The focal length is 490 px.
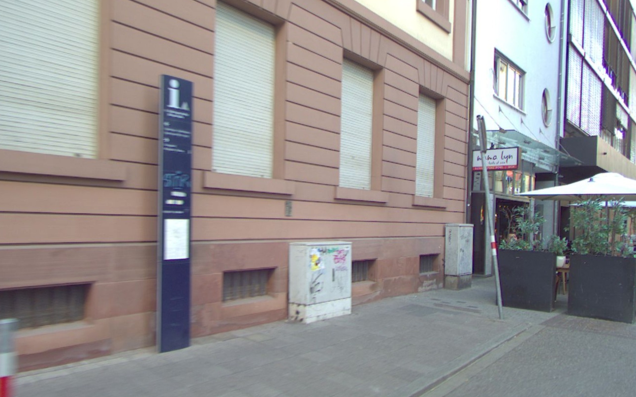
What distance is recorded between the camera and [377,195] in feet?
28.8

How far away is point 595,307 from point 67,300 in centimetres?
793

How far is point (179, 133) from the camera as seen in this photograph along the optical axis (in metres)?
5.10

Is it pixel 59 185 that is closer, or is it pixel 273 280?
pixel 59 185

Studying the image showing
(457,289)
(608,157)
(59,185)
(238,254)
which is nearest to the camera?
(59,185)

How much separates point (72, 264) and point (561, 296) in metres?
9.70

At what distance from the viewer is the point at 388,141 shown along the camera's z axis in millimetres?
9190

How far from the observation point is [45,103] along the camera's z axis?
448cm

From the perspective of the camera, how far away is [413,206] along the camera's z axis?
10.00m

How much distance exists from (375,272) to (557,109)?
13402mm

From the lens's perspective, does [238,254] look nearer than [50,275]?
No

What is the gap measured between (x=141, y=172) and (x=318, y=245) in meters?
2.81

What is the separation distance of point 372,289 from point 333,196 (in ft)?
6.37

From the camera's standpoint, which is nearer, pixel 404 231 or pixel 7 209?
pixel 7 209

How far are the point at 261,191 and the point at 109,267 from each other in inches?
93.8

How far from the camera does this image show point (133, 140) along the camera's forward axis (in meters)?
4.98

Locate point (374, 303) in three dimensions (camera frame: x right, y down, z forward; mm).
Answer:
(937, 1709, 8291)

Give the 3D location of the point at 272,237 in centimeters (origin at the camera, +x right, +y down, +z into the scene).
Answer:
(-64, 52, 674)

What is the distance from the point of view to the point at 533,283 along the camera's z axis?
29.1 ft

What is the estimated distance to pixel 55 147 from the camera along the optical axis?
4.53 meters

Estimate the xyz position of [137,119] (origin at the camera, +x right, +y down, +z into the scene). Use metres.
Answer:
(-1.90, -0.80, 5.00)

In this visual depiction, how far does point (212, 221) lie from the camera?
5.83 metres

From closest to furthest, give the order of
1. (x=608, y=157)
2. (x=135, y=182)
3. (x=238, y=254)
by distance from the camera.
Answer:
(x=135, y=182) → (x=238, y=254) → (x=608, y=157)
